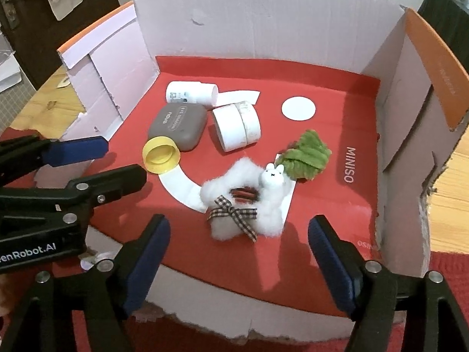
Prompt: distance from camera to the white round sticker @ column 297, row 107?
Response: The white round sticker @ column 297, row 107 sits 217 millimeters from the camera.

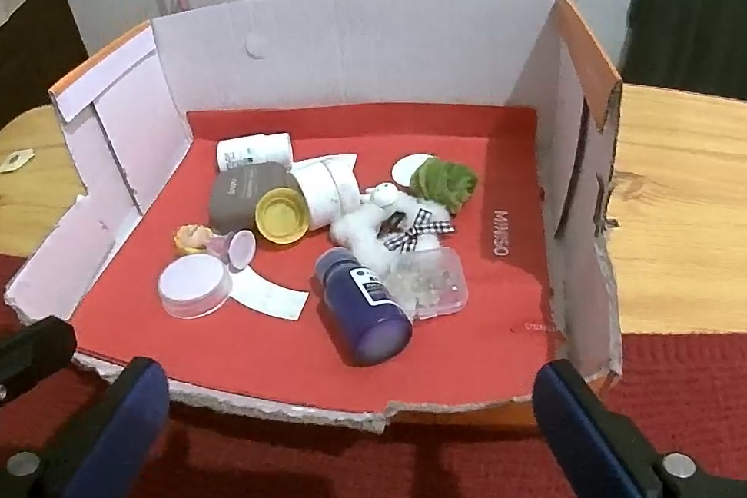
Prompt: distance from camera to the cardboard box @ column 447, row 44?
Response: The cardboard box @ column 447, row 44 sits 273 millimeters from the camera.

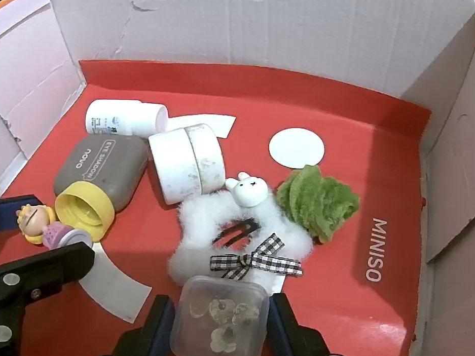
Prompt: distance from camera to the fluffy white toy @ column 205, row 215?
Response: The fluffy white toy @ column 205, row 215 sits 143 millimeters from the camera.

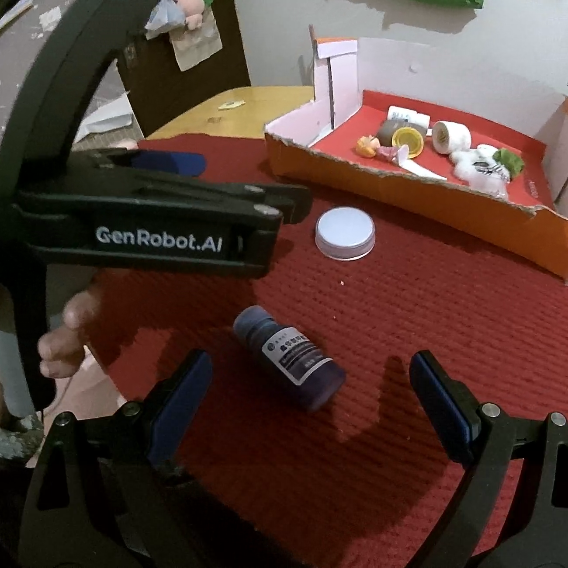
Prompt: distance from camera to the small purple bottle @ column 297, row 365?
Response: The small purple bottle @ column 297, row 365 sits 109 millimeters from the camera.

